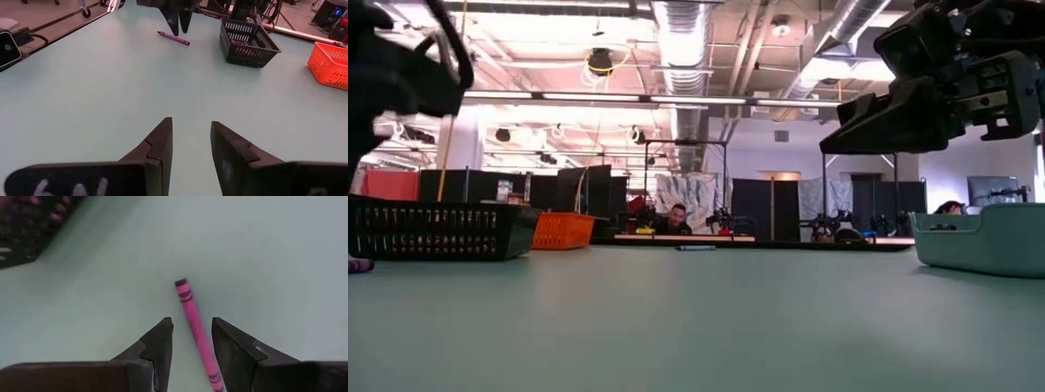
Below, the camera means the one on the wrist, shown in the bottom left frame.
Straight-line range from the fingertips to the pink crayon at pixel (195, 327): 0.7 centimeters.
